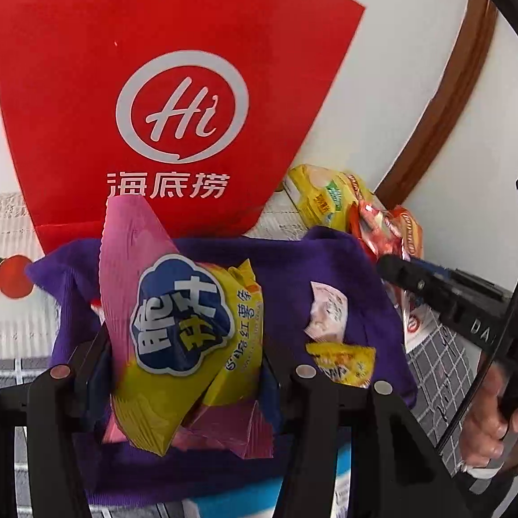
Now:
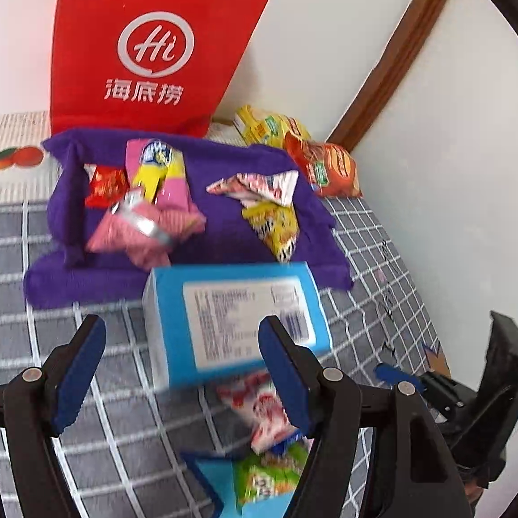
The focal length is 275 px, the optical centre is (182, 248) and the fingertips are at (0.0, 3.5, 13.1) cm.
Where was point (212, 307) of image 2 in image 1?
out of view
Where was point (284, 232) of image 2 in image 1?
[357, 381]
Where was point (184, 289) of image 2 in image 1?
out of view
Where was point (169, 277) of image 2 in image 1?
[216, 513]
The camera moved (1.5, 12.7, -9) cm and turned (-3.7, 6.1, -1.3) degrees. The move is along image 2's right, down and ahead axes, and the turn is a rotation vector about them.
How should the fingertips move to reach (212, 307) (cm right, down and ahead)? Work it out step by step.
Same point in image 1: out of view, so can't triangulate
Depth by eye ~ 19.7 cm
Right of the camera = (x - centre x) * depth / focal length = (212 - 182) * 19.7 / 275 = 2.1 cm
Down from the camera = (y - centre y) * depth / focal length = (307 - 248) * 19.7 / 275 = 4.2 cm
From the fingertips = (right, down, depth) - fingertips = (2.1, 4.2, 19.7) - (0.0, 3.5, 13.1) = (2.1, 0.7, 6.6) cm
Would closing now pinch that exact spot? no
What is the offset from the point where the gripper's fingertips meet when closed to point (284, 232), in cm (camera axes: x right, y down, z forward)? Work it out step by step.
Same point in image 1: (357, 381)
Lens distortion: too large to triangulate
Depth by eye ~ 29.7 cm
Right of the camera ~ 11.6 cm
Down from the camera ~ -1.8 cm
From the fingertips = (right, down, depth) - fingertips = (11.6, -1.8, 29.7) - (0.0, 3.5, 13.1) = (11.6, -5.3, 16.6) cm
Would closing now pinch that exact spot? no
